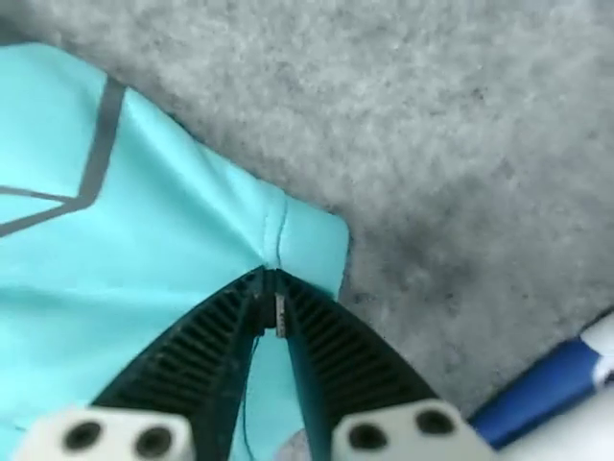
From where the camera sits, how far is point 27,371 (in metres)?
0.14

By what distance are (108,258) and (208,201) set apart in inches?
1.37

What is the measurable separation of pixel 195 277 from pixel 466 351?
0.09 meters

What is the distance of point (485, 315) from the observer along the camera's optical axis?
0.429 ft

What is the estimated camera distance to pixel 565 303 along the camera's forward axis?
12.6cm

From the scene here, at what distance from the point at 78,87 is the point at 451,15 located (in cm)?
8.4

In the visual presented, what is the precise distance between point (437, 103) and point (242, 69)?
4.6 cm

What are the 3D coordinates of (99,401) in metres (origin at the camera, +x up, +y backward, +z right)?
(-0.033, -0.081, -0.038)

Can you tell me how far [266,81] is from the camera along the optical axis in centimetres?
10.1

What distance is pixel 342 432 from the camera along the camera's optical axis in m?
0.07

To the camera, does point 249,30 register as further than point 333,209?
No

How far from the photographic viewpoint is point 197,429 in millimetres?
77

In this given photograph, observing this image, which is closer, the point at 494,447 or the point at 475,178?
the point at 475,178

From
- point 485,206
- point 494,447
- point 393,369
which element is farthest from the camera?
point 494,447

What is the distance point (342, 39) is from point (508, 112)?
1.63 inches

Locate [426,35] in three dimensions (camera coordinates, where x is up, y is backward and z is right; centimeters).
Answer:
(4.0, -9.3, 2.7)

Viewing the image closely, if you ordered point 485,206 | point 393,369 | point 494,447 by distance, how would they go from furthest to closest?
point 494,447 → point 485,206 → point 393,369

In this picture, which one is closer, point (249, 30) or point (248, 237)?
point (249, 30)

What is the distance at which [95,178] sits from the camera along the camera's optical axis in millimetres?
111

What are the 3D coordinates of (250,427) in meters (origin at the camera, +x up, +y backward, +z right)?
(-0.070, -0.151, -0.018)

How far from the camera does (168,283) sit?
12.6 cm

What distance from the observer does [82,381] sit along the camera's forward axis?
0.463 feet
